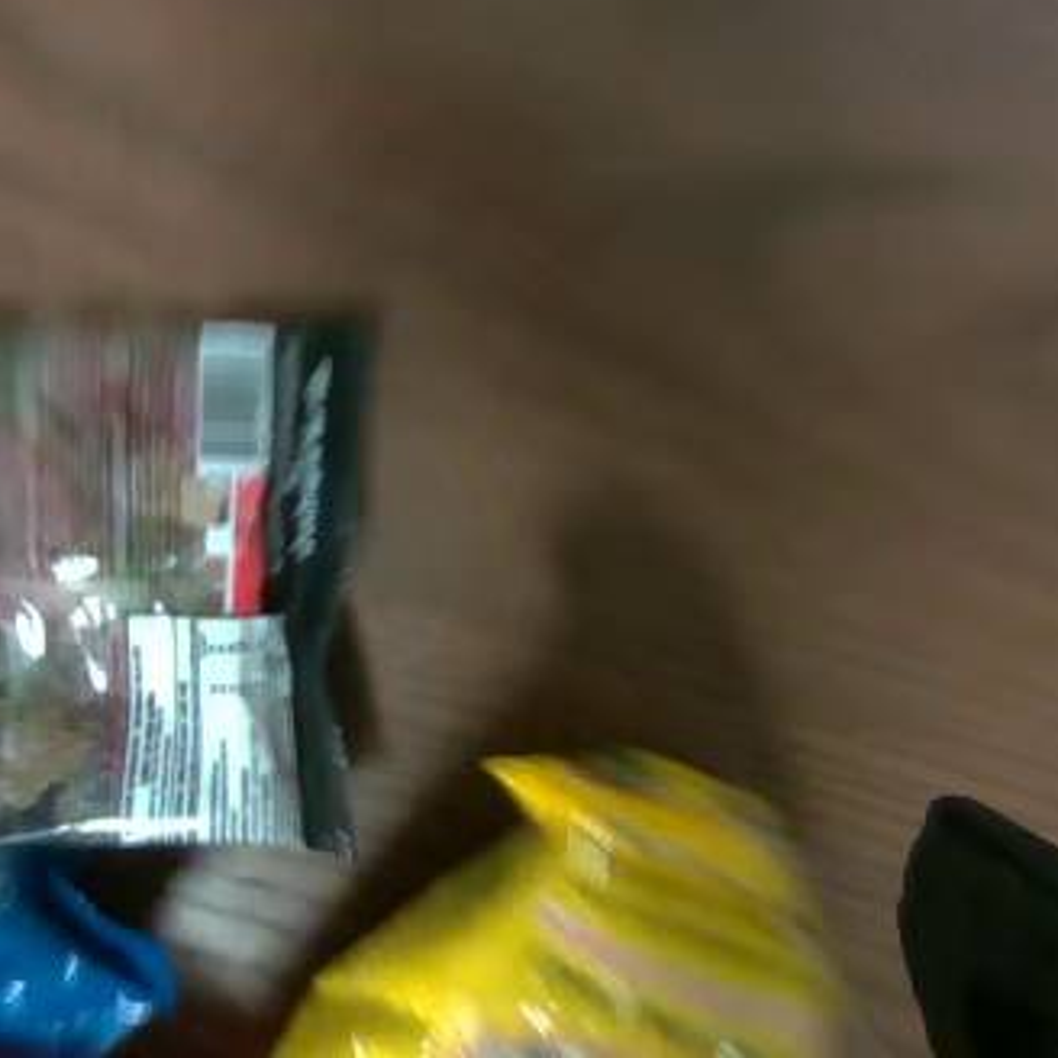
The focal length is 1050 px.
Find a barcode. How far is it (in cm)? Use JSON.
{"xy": [233, 343], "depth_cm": 23.0}
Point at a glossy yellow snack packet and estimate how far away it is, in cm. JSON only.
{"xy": [614, 940], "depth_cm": 16.9}
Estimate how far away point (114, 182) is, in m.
0.226
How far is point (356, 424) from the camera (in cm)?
23.4
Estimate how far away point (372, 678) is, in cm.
23.7
